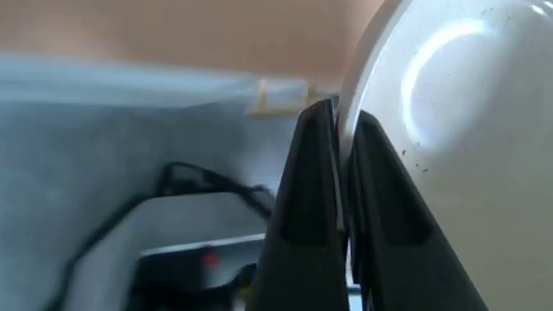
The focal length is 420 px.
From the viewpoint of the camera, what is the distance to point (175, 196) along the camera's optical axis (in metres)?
0.797

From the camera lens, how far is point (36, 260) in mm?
824

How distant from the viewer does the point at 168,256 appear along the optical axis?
719 millimetres

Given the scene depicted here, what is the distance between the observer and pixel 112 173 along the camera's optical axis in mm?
868

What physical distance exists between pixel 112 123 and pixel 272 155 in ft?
1.221

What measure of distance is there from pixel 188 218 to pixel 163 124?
24.1 cm

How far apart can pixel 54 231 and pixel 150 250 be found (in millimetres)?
251

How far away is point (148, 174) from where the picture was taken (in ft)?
2.964

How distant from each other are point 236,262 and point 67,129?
404mm

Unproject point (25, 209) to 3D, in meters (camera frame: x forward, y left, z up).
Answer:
(0.799, 0.458, -0.098)

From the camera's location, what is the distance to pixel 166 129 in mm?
904

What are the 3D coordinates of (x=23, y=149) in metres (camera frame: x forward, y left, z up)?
(0.786, 0.455, 0.013)

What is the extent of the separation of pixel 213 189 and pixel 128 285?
24.3 cm

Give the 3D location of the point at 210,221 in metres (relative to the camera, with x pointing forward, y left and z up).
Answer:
(0.765, 0.115, -0.117)

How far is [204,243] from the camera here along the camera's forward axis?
74.4cm

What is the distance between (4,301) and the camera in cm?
81.3

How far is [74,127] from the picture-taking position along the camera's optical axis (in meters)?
0.818

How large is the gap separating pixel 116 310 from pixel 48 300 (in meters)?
0.264
